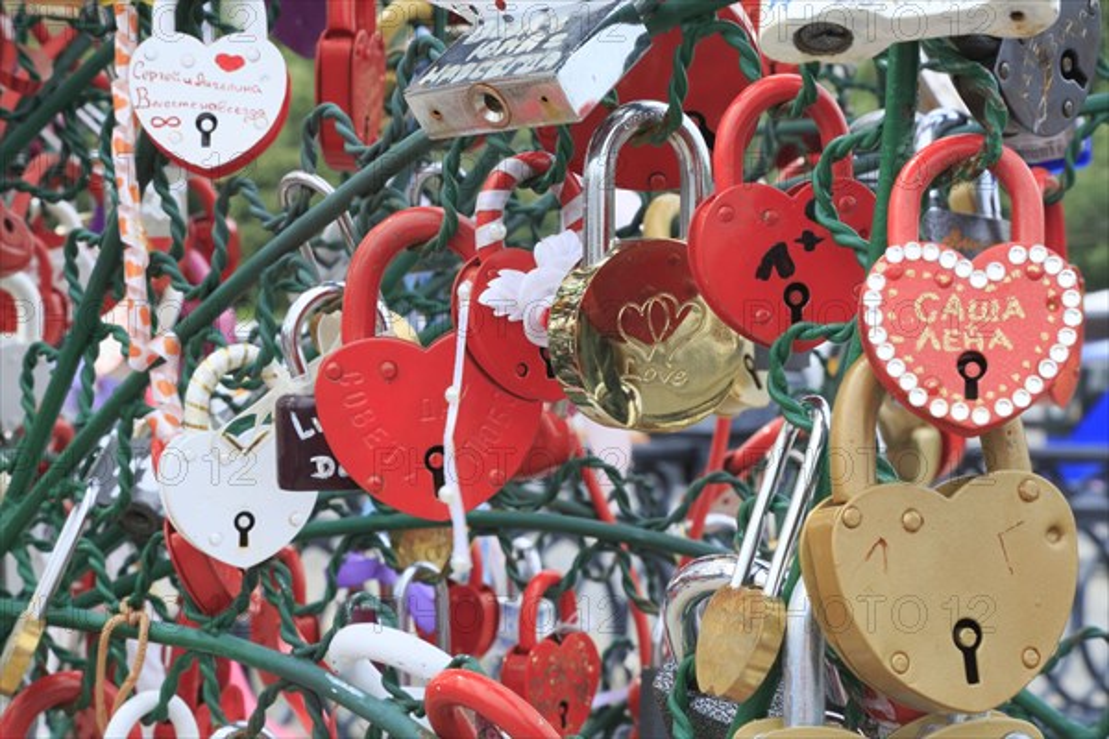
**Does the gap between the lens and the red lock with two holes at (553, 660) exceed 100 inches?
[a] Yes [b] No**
[b] No

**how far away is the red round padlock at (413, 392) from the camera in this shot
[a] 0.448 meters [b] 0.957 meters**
[b] 0.957 meters

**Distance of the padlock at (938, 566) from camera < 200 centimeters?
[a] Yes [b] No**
[a] Yes

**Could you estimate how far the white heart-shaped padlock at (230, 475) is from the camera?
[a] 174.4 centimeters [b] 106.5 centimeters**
[b] 106.5 centimeters

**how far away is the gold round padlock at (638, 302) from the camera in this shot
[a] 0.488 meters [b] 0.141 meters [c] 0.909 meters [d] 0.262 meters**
[c] 0.909 meters

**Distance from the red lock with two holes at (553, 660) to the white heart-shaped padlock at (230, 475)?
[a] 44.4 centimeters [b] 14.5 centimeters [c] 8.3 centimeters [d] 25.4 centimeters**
[d] 25.4 centimeters

